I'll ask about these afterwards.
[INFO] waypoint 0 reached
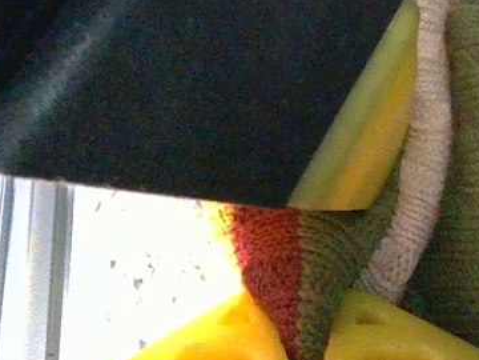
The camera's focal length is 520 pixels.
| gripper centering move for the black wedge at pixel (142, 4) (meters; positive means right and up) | [-0.016, 0.062] |
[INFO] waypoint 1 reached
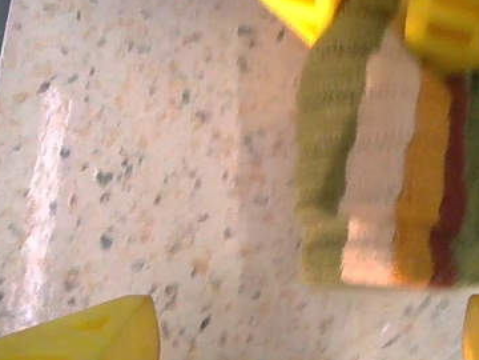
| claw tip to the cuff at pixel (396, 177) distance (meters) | 0.033 |
